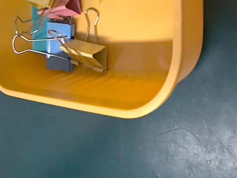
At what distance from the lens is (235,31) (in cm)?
17.6

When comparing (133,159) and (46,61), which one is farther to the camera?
(46,61)

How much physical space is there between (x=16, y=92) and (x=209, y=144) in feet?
0.592

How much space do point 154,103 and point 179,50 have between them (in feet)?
0.121

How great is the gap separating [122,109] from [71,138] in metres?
0.174

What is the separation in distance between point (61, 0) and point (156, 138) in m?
0.165

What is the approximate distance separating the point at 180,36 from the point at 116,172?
19.3cm

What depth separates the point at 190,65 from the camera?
0.550 ft

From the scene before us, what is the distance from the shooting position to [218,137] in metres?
0.202

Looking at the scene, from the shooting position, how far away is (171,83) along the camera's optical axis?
0.484 ft

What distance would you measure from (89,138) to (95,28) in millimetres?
122

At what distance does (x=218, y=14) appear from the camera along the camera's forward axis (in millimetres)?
182

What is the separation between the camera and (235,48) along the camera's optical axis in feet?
0.588

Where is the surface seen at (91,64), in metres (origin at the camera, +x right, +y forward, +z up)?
(-0.026, 0.261, 0.025)

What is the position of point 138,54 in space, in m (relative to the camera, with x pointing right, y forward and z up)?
(0.021, 0.237, 0.031)

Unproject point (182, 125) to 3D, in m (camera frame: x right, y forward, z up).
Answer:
(0.059, 0.223, -0.030)

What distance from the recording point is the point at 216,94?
0.196 m

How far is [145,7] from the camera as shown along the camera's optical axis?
222mm

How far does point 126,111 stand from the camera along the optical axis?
6.80 inches
